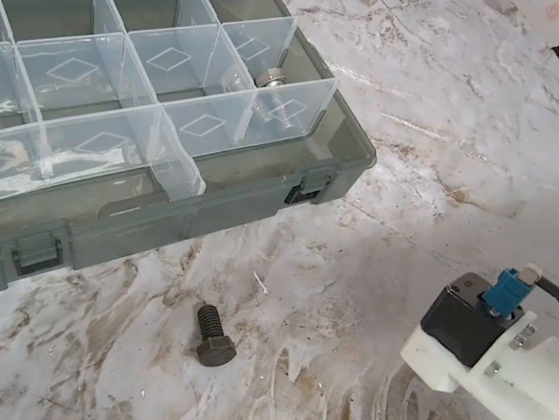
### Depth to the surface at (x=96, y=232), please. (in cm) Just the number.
25.6

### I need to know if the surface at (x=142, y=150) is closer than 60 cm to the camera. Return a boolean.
True

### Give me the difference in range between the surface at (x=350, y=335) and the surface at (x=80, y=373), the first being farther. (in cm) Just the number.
8.1

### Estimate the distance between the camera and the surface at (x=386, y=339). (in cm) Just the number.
33.9

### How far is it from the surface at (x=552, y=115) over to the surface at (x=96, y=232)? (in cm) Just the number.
51.2

